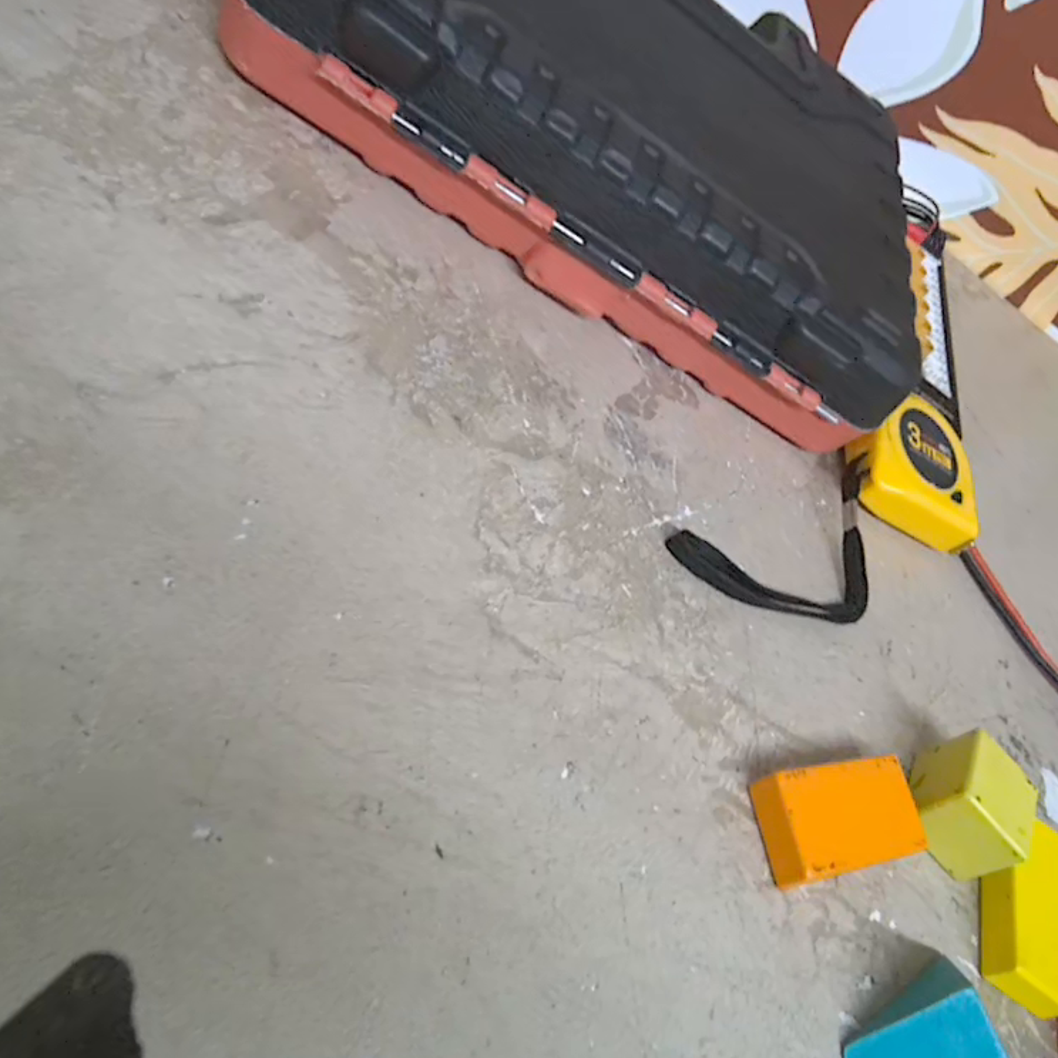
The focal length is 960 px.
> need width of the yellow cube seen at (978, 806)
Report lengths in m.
0.040 m
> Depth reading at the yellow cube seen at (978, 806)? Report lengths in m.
0.303 m
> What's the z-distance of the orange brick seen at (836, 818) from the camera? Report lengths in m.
0.285 m
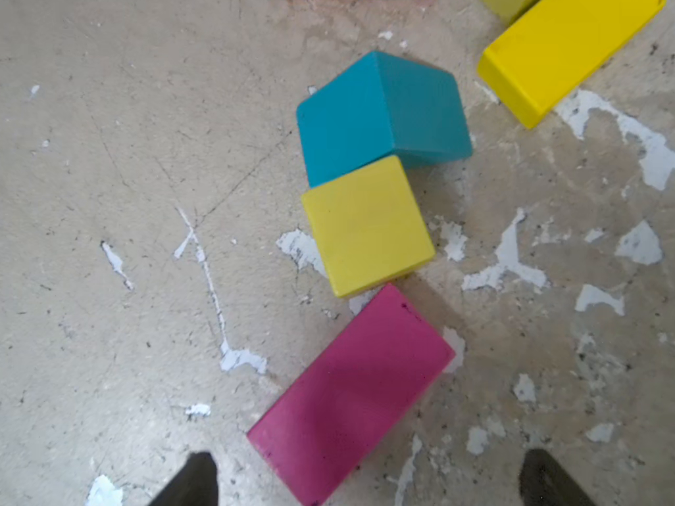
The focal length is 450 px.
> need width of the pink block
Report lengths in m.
0.029 m
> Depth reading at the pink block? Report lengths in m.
0.132 m
